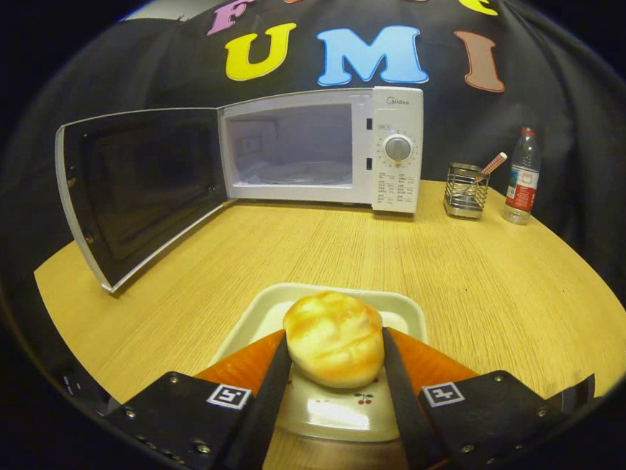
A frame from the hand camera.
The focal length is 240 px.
Is pixel (485, 308) in front of pixel (276, 78), as seen from the camera? Yes or no? yes
Find a white microwave. Give the pixel, then the depth in cm. (396, 151), 31.5cm
Point to a round golden bun. (335, 339)
Locate the pale rectangular plate and estimate the distance from the camera (cm). (400, 313), 18.8cm
